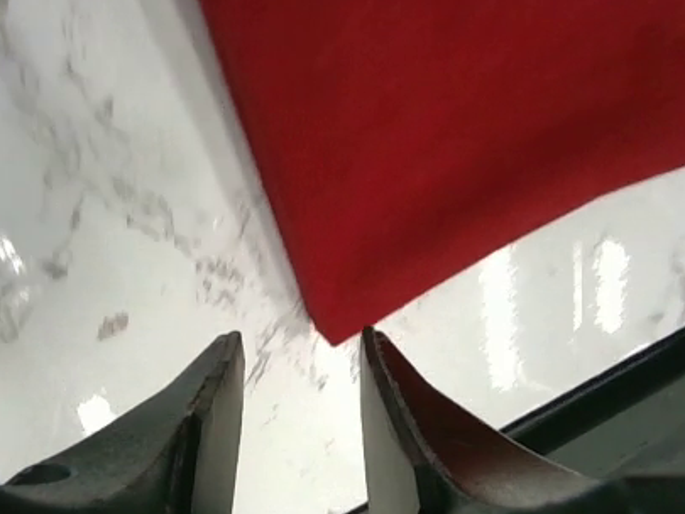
**Question:** Determine whether the surface at [207, 384] is positioned at a distance of less than 20 centimeters from the camera. True or false?
**Answer:** True.

**Question:** What's the distance between the surface at [618, 345] and the surface at [207, 384]? (Unit: centimeters)
**Answer:** The Euclidean distance from the surface at [618, 345] to the surface at [207, 384] measures 25.8 centimeters.

**Question:** Checking: how far is the surface at [200, 254] from the surface at [537, 49]? (Unit: centimeters)
**Answer:** The direct distance between the surface at [200, 254] and the surface at [537, 49] works out to 11.9 centimeters.

**Question:** From where this photo was taken, how far away is the surface at [274, 333]? (Unit: centimeters)
**Answer:** Along the camera's viewing axis, the surface at [274, 333] is 22.1 centimeters out.

**Question:** Relative to the camera, is the surface at [537, 49] nearer than the surface at [263, 421]? True or false?
**Answer:** True.

**Question:** Along the viewing direction, how far away is the surface at [618, 345]? (Unit: centimeters)
**Answer:** The surface at [618, 345] lies at roughly 31.6 centimeters from the camera.

